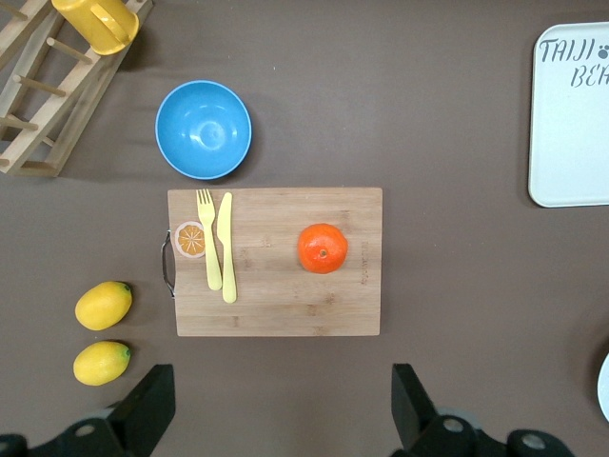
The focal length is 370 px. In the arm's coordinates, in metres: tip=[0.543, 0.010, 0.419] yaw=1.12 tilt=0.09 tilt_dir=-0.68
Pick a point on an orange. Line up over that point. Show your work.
Orange: pixel (322, 243)
Spot straight below the gripper: (305, 230)
Offset right in the picture ≈ 0.023 m
Offset up in the picture ≈ -0.016 m
Picture right, in the arm's axes = (cos(yaw), sin(yaw)) = (cos(1.12), sin(1.12)) = (0.436, 0.900)
Picture up, in the arm's axes = (-sin(yaw), cos(yaw)) = (-0.900, 0.436)
Move = offset right × picture right + offset up × picture up = 0.023 × (0.436, 0.900) + (-0.016) × (-0.900, 0.436) = (0.024, 0.014) m
Target = tip + move = (0.543, 0.010) + (0.024, 0.014) = (0.567, 0.024) m
Distance to move = √(0.024² + 0.014²) = 0.028 m
Lined up before the move (within 0.02 m)? 0.028 ≥ 0.02, so no
